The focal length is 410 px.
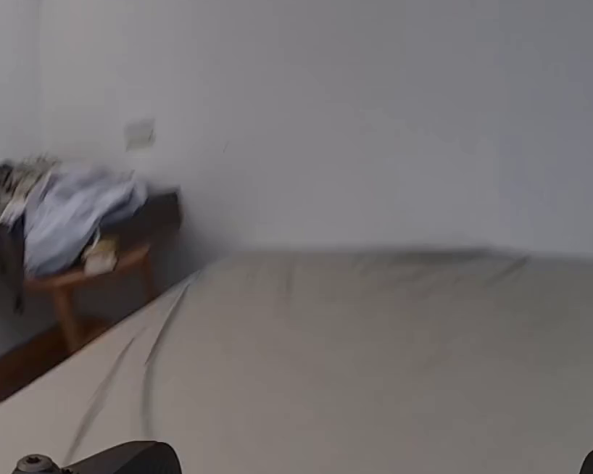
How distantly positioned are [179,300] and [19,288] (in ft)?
2.349

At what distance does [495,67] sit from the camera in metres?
1.100

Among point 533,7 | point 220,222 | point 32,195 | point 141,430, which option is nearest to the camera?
point 141,430

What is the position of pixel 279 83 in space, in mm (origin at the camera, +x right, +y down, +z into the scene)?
(-74, -534, 1392)

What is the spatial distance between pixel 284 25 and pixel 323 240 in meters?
0.776

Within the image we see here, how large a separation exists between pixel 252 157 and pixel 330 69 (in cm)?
42.5

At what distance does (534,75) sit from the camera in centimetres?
105.5

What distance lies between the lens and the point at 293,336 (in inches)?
35.20

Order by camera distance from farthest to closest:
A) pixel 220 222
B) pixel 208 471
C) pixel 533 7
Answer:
pixel 220 222
pixel 533 7
pixel 208 471

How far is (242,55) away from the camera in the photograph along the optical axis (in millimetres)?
1420

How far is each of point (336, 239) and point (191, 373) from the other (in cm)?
80.7

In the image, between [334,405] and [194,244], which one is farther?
[194,244]

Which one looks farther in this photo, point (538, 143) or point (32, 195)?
point (32, 195)

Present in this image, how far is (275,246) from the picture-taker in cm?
156.4

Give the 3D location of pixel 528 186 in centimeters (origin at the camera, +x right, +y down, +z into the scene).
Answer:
(72.3, -16.7, 115.0)

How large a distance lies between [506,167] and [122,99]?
156.7 centimetres

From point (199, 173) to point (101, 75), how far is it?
0.728m

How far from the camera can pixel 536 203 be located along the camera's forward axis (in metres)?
1.152

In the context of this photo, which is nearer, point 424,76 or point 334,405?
point 334,405

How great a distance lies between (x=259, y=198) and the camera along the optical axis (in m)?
1.538

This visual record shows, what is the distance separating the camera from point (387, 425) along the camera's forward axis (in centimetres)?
57.1

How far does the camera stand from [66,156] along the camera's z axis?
192.3 cm

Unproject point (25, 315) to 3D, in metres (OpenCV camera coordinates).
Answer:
(-1.391, 0.370, 1.819)
